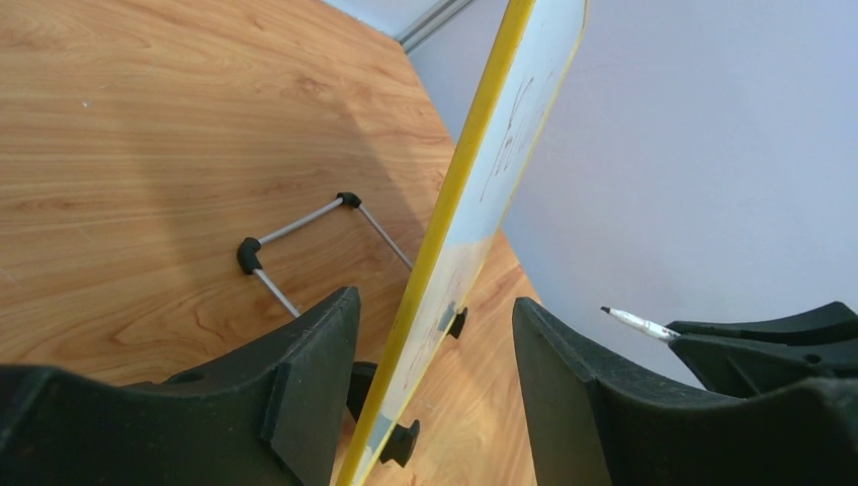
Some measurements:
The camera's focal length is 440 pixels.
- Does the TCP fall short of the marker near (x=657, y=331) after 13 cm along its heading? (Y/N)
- N.
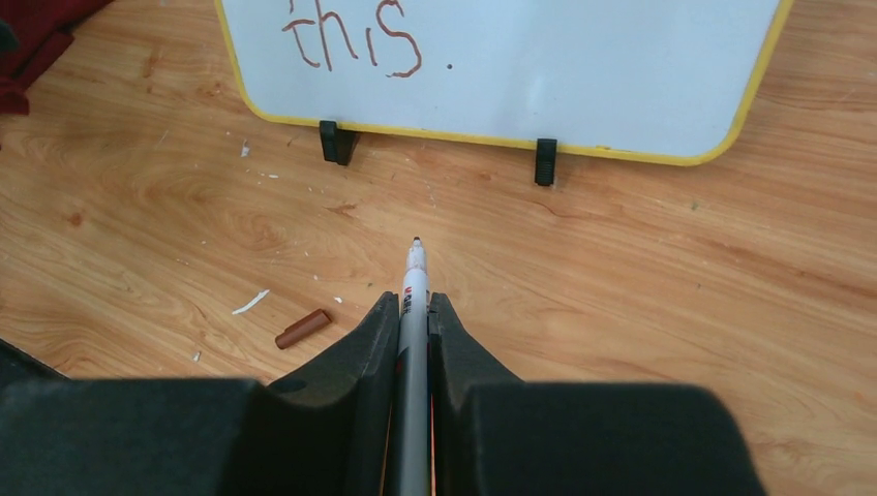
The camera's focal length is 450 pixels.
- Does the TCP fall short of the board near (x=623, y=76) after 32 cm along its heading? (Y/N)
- N.
